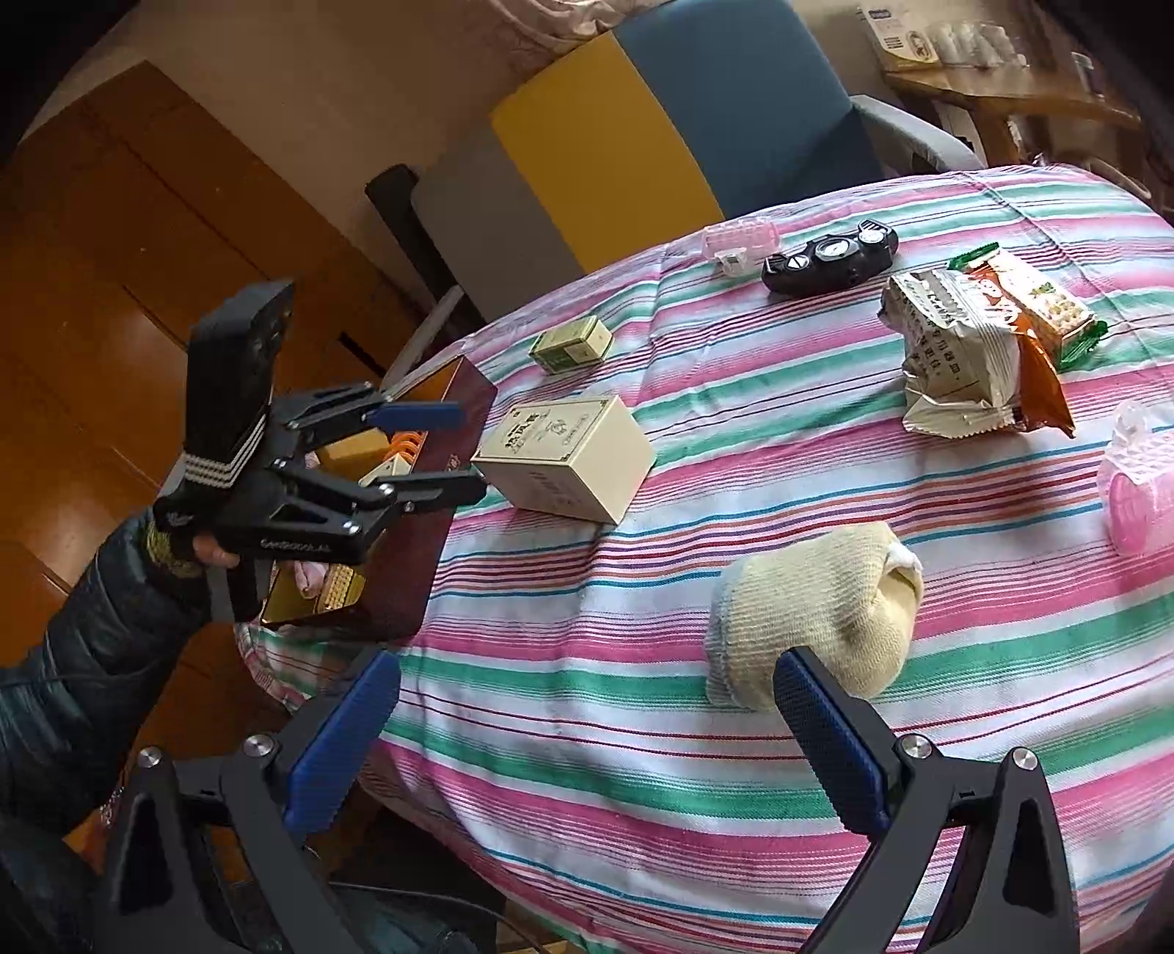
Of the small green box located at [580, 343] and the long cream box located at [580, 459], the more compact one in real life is the small green box.
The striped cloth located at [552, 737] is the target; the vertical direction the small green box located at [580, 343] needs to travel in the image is down.
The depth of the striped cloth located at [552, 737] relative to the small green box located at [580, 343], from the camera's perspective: closer.
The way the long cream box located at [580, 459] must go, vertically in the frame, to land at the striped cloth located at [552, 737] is down.
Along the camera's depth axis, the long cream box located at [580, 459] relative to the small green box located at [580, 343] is closer.
